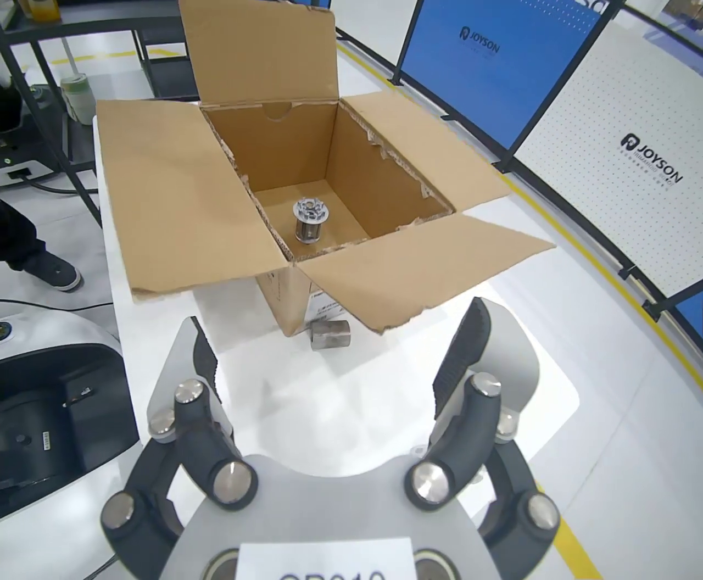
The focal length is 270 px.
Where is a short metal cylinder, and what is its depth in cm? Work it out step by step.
Position in the image: (329, 335)
Edge pixels: (310, 336), (350, 331)
Apparent size = √((350 - 310)² + (336 - 331)²) = 40 px
Actual size ≈ 5.4 cm
Distance from the camera = focal length · actual size / apparent size = 270 · 5.4 / 40 = 36.5 cm
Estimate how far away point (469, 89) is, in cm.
210.7
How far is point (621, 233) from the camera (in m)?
1.61
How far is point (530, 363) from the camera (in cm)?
8.1
